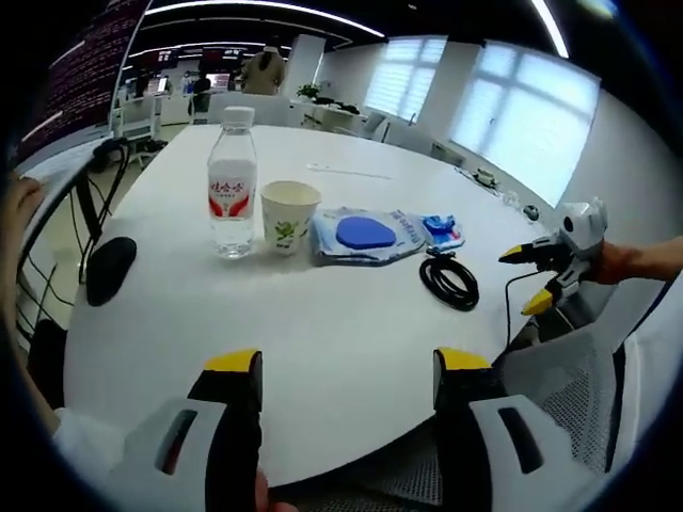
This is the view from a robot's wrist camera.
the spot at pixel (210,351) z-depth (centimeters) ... 16.1
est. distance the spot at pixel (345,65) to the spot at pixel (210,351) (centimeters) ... 618.0
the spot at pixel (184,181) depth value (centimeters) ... 35.3
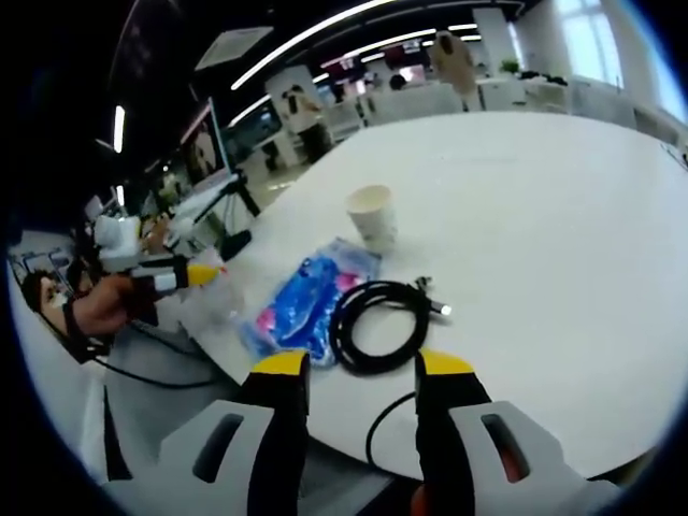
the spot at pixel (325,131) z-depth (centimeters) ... 301.7
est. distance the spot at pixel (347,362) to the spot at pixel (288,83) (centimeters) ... 447.7
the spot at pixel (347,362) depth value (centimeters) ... 20.8
